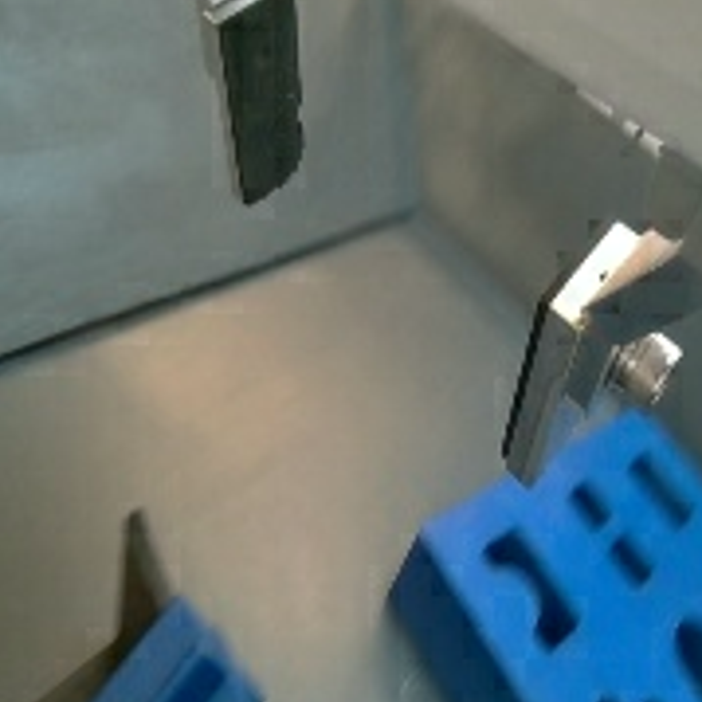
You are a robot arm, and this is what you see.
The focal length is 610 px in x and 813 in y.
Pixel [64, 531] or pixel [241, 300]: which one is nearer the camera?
pixel [64, 531]
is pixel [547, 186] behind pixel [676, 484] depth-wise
Yep
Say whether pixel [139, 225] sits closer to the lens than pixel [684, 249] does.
Nope
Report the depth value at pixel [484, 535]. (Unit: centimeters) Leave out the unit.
31.9
